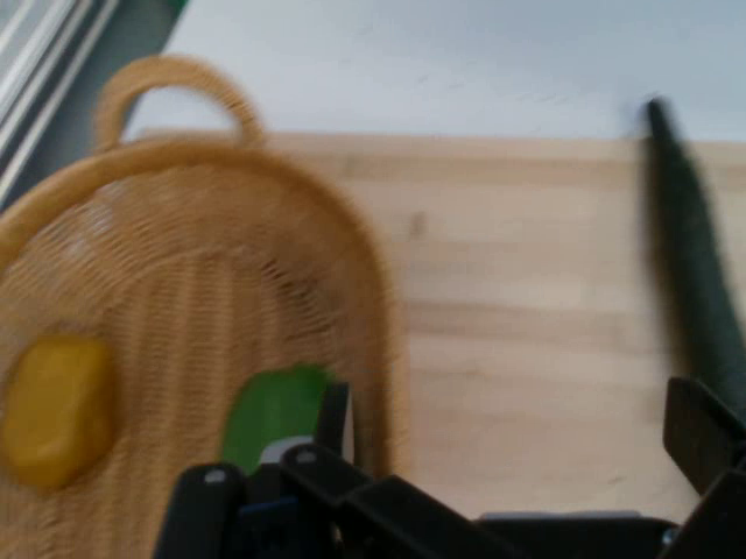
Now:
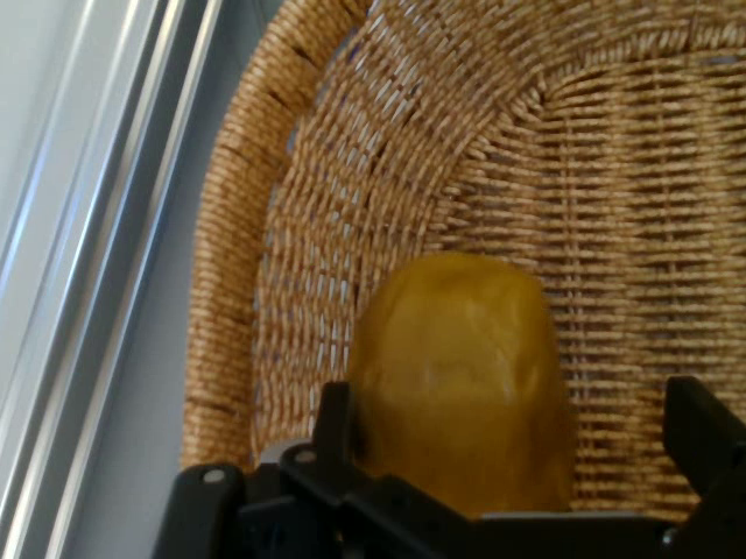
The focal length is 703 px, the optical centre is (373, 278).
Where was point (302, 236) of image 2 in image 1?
[6, 319]
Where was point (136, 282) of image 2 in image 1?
out of view
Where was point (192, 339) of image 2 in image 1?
out of view
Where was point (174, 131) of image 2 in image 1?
out of view
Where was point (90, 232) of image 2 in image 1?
out of view
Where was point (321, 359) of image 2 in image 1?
[5, 385]
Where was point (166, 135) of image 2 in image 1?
out of view
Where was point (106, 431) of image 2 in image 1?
out of view
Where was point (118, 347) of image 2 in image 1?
out of view
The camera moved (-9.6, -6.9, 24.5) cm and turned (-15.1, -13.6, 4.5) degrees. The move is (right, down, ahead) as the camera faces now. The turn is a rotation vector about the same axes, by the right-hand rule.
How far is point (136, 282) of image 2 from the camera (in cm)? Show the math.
In image 1: out of view, so can't triangulate
Depth by eye ≈ 36.5 cm
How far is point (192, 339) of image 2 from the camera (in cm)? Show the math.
In image 1: out of view, so can't triangulate
Depth by eye ≈ 19.3 cm
